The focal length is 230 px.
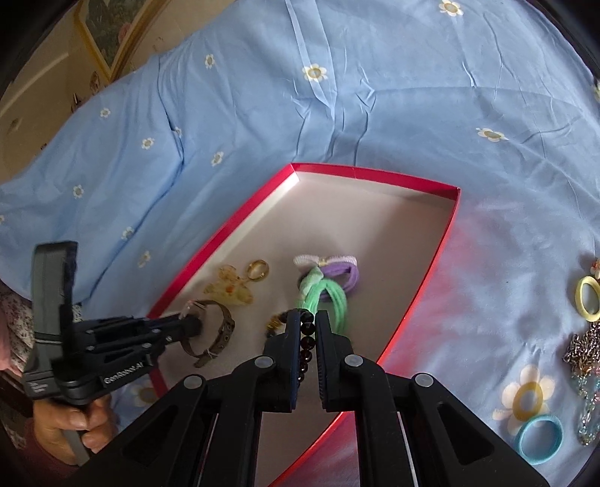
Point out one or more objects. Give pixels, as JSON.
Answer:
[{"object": "yellow ring", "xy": [587, 304]}, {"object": "blue ring", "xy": [540, 440]}]

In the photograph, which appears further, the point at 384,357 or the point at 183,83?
the point at 183,83

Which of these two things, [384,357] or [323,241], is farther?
[323,241]

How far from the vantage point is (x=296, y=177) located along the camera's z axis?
0.29 m

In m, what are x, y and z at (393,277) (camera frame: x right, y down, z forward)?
(0.066, 0.015, 0.164)

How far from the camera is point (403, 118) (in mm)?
292

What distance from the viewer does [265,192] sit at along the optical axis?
27.4 cm

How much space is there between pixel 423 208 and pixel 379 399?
181mm

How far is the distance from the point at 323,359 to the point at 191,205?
0.45m

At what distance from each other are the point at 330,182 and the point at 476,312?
20.7 cm

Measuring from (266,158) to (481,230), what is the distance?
39.8cm

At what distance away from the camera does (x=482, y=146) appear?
19.5 centimetres

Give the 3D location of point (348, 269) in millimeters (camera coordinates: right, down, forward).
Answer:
(32, 9, 168)

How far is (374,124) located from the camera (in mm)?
320

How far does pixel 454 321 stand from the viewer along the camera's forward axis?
124 mm

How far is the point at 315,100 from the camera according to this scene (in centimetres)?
36.5

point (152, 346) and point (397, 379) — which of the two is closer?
point (397, 379)

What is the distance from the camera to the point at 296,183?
0.29 m
